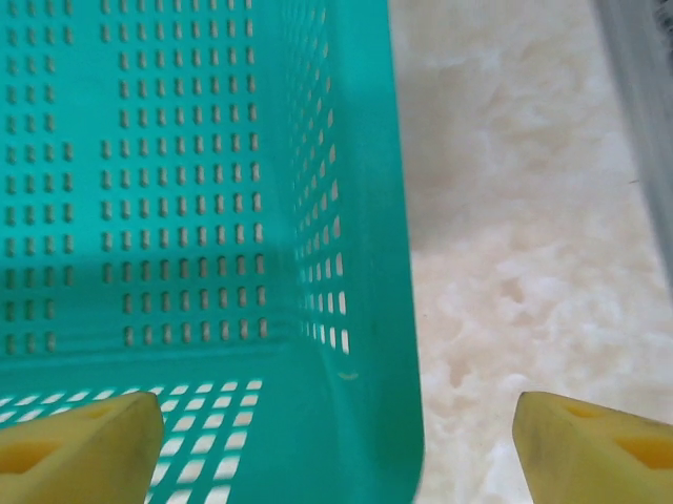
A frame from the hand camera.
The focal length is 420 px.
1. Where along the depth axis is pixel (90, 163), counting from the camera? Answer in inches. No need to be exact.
8 inches
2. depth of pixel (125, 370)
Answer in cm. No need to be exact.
18 centimetres
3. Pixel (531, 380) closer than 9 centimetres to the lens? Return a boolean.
False
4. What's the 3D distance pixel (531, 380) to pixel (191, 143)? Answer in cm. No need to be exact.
20 centimetres
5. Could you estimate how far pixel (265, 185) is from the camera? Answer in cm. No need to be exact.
20 centimetres
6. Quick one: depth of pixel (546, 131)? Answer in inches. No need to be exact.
9 inches
